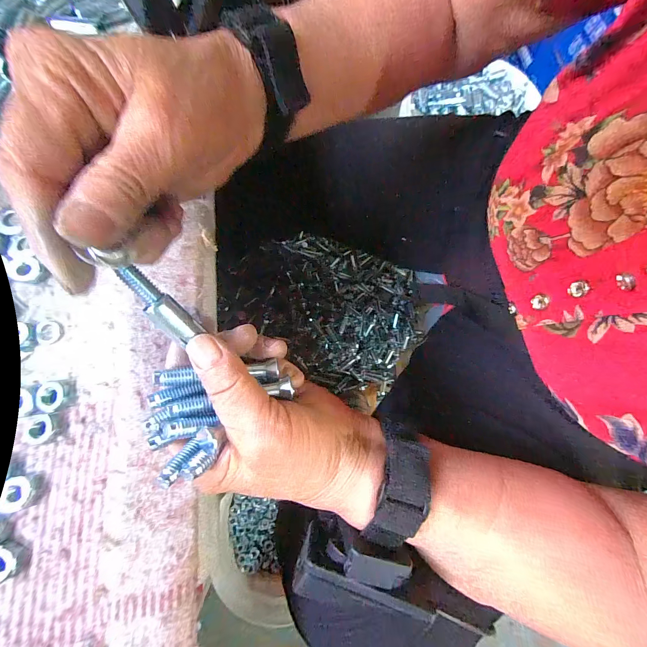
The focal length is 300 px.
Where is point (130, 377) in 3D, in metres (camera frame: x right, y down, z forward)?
(-0.112, 0.031, 0.172)

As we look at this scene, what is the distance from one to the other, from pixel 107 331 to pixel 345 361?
1.527 ft

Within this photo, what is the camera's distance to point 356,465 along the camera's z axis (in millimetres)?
149

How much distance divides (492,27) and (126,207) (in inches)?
10.08

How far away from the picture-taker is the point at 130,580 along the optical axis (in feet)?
0.485

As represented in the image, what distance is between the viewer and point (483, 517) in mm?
155

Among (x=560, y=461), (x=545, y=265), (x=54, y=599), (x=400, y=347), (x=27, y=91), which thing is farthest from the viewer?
(x=400, y=347)

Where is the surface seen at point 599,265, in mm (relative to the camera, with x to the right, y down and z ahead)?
(176, -37, 190)

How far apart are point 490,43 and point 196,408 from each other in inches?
11.95

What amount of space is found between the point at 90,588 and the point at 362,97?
1.031 ft

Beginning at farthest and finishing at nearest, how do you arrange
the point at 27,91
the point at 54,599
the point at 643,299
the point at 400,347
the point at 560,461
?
the point at 400,347, the point at 560,461, the point at 643,299, the point at 54,599, the point at 27,91

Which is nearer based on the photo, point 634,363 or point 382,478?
point 382,478

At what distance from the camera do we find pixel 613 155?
0.162 meters

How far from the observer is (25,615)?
147 millimetres

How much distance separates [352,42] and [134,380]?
0.230 m

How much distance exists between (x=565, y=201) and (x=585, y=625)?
236mm

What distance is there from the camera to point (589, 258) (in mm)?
194

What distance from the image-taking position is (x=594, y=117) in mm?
179

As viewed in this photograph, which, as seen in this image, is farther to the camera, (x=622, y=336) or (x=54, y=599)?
(x=622, y=336)

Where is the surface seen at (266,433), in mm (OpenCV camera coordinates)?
(-24, 46, 125)

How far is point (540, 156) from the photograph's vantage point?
0.691 feet

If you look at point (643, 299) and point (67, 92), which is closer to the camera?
point (67, 92)

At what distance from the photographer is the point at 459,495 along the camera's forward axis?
0.157m
